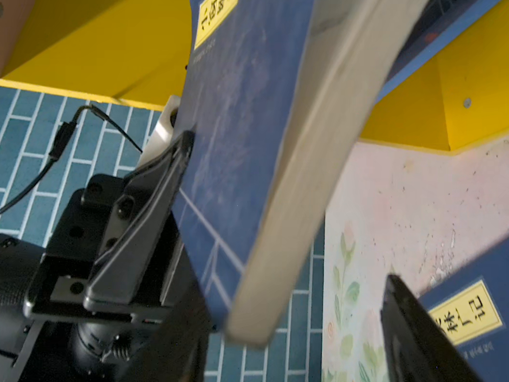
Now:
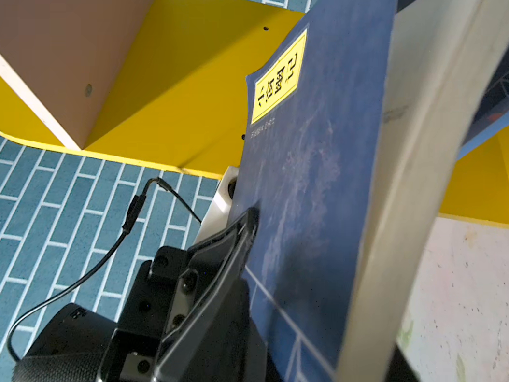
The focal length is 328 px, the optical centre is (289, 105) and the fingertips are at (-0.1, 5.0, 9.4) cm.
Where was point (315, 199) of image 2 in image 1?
[244, 110]
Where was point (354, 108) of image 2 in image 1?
[287, 9]
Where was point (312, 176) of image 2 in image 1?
[243, 88]
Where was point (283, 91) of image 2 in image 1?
[225, 10]
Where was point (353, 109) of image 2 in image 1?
[286, 10]
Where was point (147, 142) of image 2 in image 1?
[78, 71]
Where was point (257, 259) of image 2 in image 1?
[189, 179]
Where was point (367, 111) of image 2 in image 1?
[299, 9]
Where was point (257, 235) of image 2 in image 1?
[191, 157]
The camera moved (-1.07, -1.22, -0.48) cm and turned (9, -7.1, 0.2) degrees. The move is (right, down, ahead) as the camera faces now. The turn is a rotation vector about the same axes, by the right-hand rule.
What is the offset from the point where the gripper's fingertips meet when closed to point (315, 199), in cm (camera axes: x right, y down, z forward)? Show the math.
Same point in image 1: (244, 110)
Lens distortion: small, but non-square pixels can throw off triangulation
Depth ≈ 9.6 cm
Right of the camera ≈ 0.7 cm
Down from the camera ≈ 2.6 cm
Offset = (right, down, depth) - fingertips = (0.7, 2.6, 9.6) - (-0.1, 5.0, 9.4) = (0.8, -2.4, 0.2) cm
Would closing now pinch that exact spot? no
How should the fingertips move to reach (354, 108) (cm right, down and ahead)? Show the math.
Same point in image 1: (287, 9)
Lens distortion: small, but non-square pixels can throw off triangulation
Depth ≈ 8.9 cm
Right of the camera = (x - centre x) × depth / focal length = (354 - 289) × 8.9 / 328 = 1.8 cm
Down from the camera = (y - centre y) × depth / focal length = (108 - 105) × 8.9 / 328 = 0.1 cm
Offset = (right, down, depth) - fingertips = (1.8, 0.1, 8.9) - (-0.1, 5.0, 9.4) = (1.9, -4.9, -0.5) cm
Would closing now pinch that exact spot? no
